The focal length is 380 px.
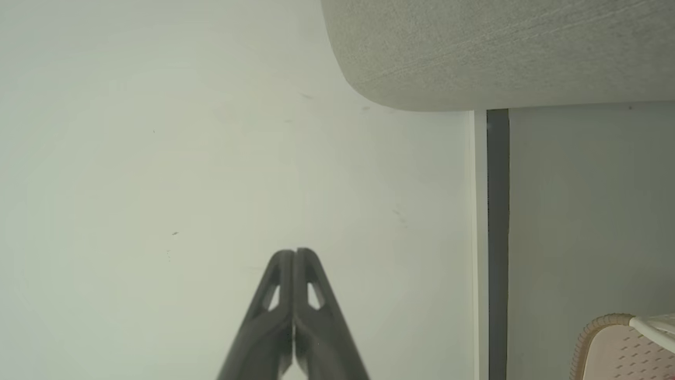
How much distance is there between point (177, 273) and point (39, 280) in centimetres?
21.8

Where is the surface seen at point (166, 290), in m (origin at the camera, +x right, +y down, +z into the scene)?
(-0.291, 0.168, 0.610)

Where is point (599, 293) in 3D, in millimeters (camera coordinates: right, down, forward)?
(357, 141, 523)

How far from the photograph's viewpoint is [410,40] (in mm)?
304

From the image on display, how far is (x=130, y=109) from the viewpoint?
567 millimetres

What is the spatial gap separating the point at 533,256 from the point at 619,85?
18.98 inches

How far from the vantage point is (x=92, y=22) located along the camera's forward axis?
1.776 feet

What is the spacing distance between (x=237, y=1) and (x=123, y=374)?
0.640 meters

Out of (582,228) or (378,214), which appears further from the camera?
(378,214)

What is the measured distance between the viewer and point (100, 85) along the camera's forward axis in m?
0.553

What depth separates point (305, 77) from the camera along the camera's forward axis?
2.036 feet

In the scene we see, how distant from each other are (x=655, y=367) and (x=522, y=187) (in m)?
0.312

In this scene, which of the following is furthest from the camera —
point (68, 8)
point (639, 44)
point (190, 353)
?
point (190, 353)

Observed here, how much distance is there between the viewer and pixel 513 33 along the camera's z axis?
0.717 ft

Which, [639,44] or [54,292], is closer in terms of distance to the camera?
[639,44]

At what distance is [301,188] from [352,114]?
144 millimetres

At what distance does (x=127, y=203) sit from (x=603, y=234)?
26.80 inches

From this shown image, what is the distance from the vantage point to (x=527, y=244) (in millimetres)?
645

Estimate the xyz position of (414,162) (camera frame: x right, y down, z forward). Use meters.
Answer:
(0.129, -0.045, 0.678)

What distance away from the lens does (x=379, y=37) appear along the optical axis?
0.343 meters

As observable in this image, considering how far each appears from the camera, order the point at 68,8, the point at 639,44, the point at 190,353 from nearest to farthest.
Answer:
the point at 639,44, the point at 68,8, the point at 190,353

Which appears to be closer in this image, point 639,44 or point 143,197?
point 639,44

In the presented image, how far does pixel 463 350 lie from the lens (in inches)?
29.63
